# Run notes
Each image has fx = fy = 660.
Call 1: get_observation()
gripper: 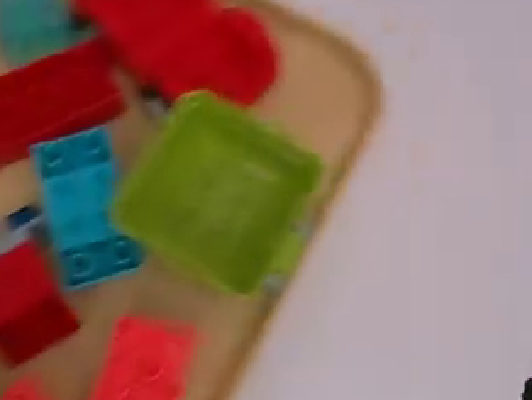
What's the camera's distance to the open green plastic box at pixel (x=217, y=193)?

276mm

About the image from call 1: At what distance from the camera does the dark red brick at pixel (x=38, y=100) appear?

282mm

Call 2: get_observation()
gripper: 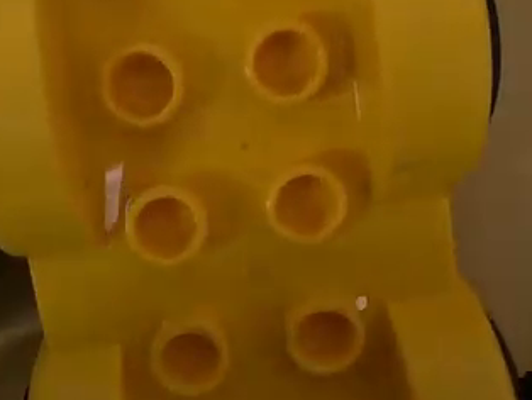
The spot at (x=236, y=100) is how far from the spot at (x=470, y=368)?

41mm

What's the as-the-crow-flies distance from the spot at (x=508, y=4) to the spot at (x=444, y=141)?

41mm

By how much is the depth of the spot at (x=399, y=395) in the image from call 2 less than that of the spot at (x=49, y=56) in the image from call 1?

206mm

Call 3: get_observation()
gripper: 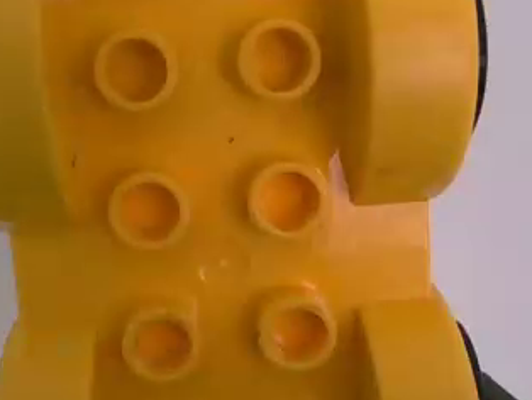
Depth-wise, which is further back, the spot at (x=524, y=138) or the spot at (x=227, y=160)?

The spot at (x=524, y=138)

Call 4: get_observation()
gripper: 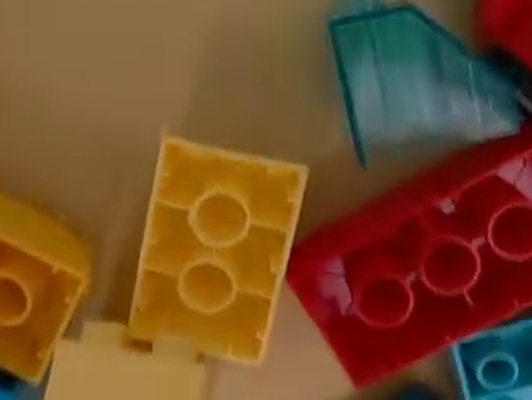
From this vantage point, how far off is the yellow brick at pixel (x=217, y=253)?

155mm

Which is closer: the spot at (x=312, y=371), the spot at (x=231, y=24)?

The spot at (x=231, y=24)

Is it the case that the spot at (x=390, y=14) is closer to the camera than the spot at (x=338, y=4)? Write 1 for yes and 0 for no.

1

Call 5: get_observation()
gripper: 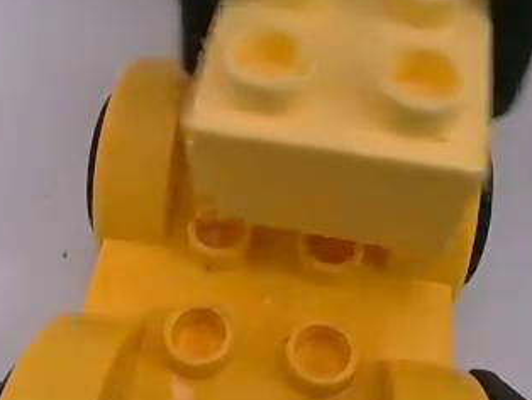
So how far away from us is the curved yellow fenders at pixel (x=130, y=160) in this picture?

94mm

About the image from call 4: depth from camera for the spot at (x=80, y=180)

171mm

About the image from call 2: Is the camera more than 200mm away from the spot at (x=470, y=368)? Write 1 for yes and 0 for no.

0

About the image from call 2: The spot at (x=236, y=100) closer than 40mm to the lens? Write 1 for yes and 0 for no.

0

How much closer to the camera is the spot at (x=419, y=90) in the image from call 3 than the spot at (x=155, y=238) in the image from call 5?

31mm

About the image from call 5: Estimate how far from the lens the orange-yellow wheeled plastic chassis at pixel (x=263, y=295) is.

93mm

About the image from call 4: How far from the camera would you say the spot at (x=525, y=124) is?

147mm

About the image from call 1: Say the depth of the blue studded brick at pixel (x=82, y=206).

274mm

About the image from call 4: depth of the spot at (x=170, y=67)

162mm

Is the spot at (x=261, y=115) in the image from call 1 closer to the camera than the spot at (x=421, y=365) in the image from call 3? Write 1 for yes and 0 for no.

0

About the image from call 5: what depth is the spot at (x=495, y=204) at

130mm

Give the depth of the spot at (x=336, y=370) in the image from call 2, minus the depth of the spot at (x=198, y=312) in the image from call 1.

-203mm

